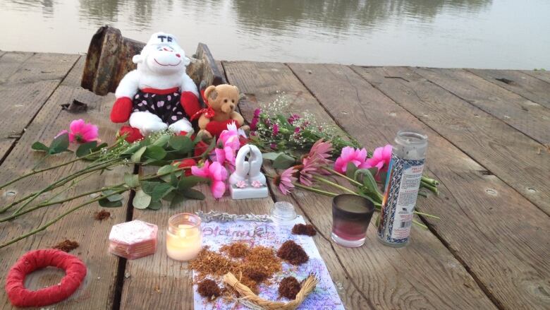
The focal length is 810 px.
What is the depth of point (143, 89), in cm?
180.2
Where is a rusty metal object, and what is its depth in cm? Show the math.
Position in the image: (120, 61)
Opposite edges: (86, 60), (217, 67)
Span in the image = sqrt((217 - 86)**2 + (67 - 60)**2) = 131 px
Actual span ~ 30.6 cm
Depth = focal length * actual span / span in the image = 810 * 30.6 / 131 = 189.2 cm
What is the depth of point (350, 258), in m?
1.400
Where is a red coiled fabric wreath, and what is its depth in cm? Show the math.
Position in the image: (50, 291)
Opposite edges: (5, 289), (85, 265)
Span in the image = sqrt((85 - 5)**2 + (289 - 265)**2) = 84 px
Actual span ~ 12.9 cm
Depth = focal length * actual span / span in the image = 810 * 12.9 / 84 = 124.4 cm
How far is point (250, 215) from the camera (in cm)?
148.6
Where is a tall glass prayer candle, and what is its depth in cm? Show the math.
Position in the image: (401, 188)
Opposite edges: (390, 246), (412, 131)
Span in the image = sqrt((412 - 390)**2 + (246 - 131)**2) = 117 px
Actual span ~ 20.0 cm
Depth = focal length * actual span / span in the image = 810 * 20.0 / 117 = 138.5 cm
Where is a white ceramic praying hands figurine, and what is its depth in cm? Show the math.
Position in the image: (248, 174)
Opposite edges: (246, 198), (249, 145)
Span in the image = sqrt((249 - 246)**2 + (198 - 145)**2) = 53 px
Actual span ~ 10.3 cm
Depth = focal length * actual span / span in the image = 810 * 10.3 / 53 = 157.4 cm
